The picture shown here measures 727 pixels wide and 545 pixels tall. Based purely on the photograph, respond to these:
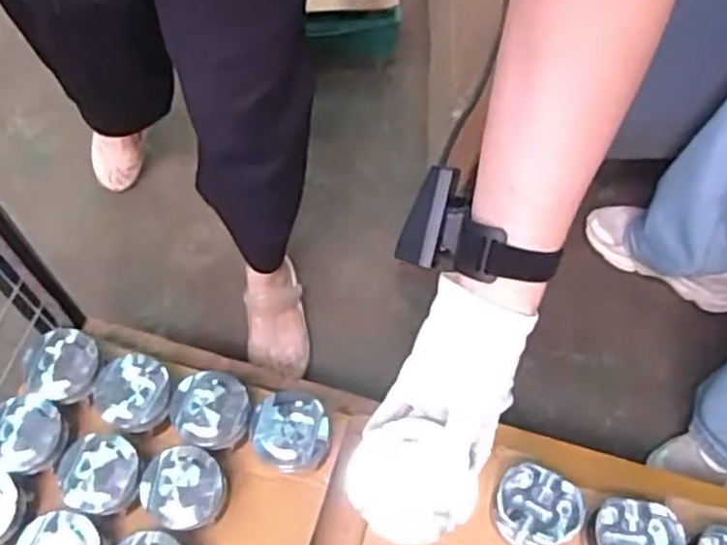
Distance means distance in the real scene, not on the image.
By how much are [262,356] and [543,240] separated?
27.69 inches

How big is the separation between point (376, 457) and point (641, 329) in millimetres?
800

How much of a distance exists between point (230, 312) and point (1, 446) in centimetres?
49.0

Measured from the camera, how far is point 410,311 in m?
1.127

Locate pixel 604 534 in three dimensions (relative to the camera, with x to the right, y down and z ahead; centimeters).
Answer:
(24.5, 27.0, 74.3)

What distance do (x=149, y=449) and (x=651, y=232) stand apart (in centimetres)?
77.5

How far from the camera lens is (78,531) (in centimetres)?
71.2

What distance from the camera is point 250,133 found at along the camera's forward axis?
0.755 m

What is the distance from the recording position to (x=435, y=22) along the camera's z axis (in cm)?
148.0

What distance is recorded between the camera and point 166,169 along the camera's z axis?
1274mm

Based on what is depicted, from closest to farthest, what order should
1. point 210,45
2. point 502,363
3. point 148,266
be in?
point 502,363 → point 210,45 → point 148,266

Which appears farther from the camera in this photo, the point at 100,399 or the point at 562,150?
the point at 100,399

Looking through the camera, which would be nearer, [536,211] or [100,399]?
[536,211]

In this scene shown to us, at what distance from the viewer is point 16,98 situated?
1379mm

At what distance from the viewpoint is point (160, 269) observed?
1.214 metres

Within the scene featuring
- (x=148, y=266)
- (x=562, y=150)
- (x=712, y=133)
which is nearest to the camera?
(x=562, y=150)

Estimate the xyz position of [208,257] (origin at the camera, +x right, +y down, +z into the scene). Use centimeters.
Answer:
(-26.2, -2.2, 122.7)

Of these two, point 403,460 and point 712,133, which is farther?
point 712,133

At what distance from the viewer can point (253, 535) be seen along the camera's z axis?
2.476 ft

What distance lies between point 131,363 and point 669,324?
0.828m

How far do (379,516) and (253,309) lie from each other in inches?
25.33

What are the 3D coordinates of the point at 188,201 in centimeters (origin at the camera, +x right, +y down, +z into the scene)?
(-30.3, -11.7, 126.0)

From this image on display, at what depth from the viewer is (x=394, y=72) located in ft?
4.948
